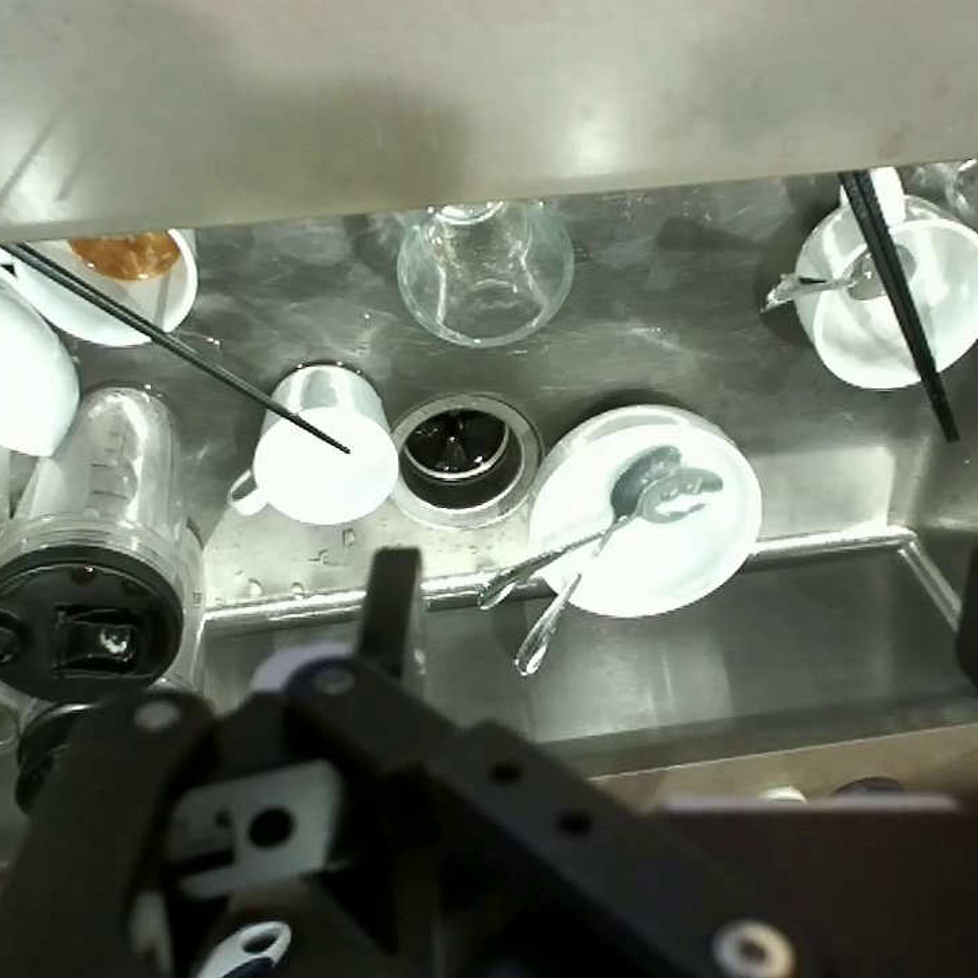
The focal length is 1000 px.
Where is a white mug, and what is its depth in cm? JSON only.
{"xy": [317, 484], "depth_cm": 62.3}
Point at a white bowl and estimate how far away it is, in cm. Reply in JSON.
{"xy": [666, 561], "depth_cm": 73.2}
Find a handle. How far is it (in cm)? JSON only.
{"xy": [243, 493], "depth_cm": 64.7}
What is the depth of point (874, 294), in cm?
58.4
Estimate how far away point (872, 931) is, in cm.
8.2
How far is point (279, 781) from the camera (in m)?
0.113
